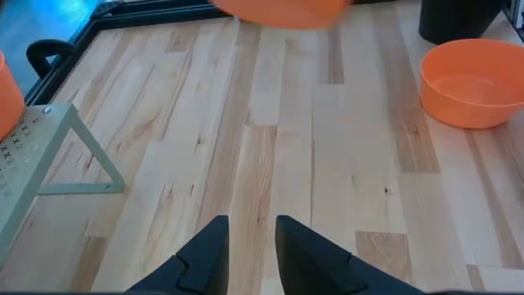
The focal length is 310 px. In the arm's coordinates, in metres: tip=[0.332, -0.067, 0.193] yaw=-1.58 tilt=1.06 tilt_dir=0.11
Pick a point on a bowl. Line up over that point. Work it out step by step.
Bowl: pixel (476, 69)
Spot straight below the gripper: below the picture
Offset right in the picture ≈ 0.271 m
Offset up in the picture ≈ 0.300 m
Picture right, in the arm's axes = (cos(yaw), sin(yaw)) = (cos(-1.58), sin(-1.58)) = (-0.009, -1.000)
Picture up, in the arm's axes = (-sin(yaw), cos(yaw)) = (1.000, -0.009)
Move = offset right × picture right + offset up × picture up = 0.271 × (-0.009, -1.000) + 0.300 × (1.000, -0.009) = (0.298, -0.274) m
Target = tip + move = (0.332, -0.067) + (0.298, -0.274) = (0.630, -0.341) m
Length of the move = √(0.298² + (-0.274)²) = 0.405 m
Lined up before moving (within 0.02 m)? 0.405 ≥ 0.02, so no
